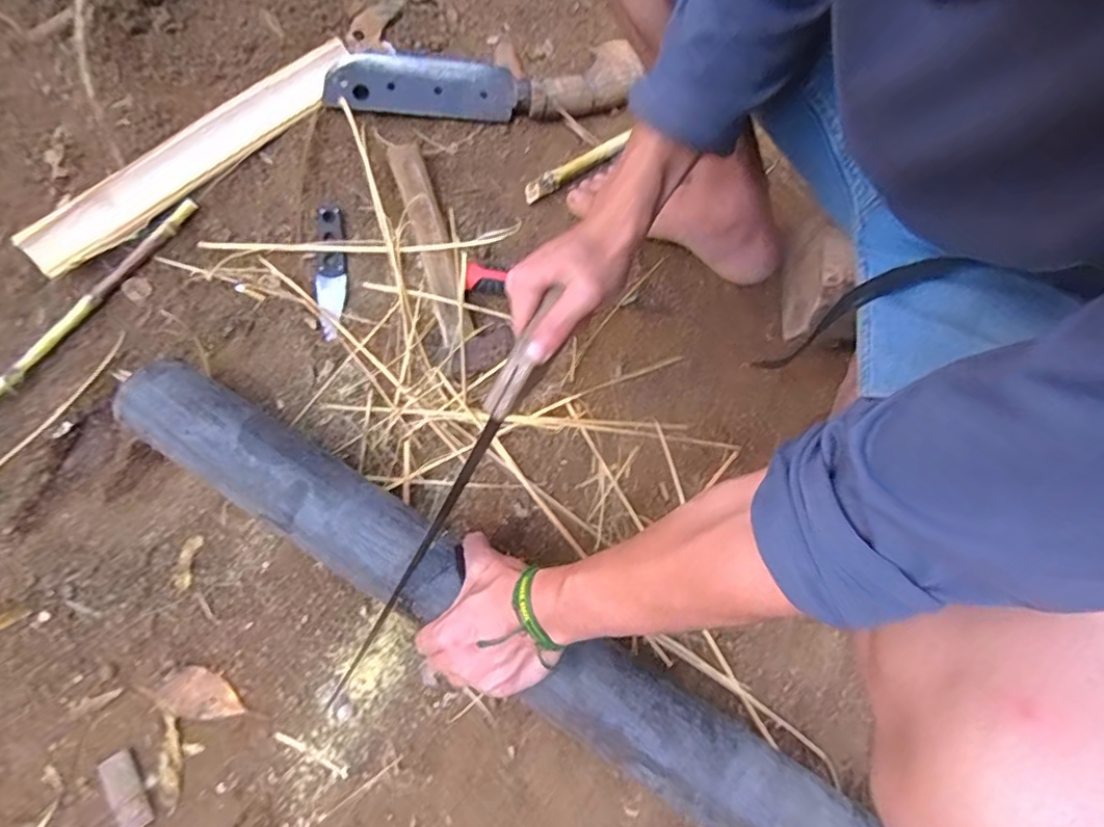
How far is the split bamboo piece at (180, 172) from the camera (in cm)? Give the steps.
Edge pixels: (27, 257), (348, 55)
True span ≈ 41.6 cm
Span in pixels = √((348 - 27)² + (257 - 55)²) = 379 px
Focal length ≈ 600 px
Distance from the camera = focal length × true span / span in pixels = 600 × 41.6 / 379 = 65.9 cm
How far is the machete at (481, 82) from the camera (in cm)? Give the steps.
Edge pixels: (323, 92), (637, 78)
True span ≈ 37.1 cm
Span in pixels = √((637 - 323)² + (92 - 78)²) = 314 px
Distance from the camera = focal length × true span / span in pixels = 600 × 37.1 / 314 = 70.9 cm
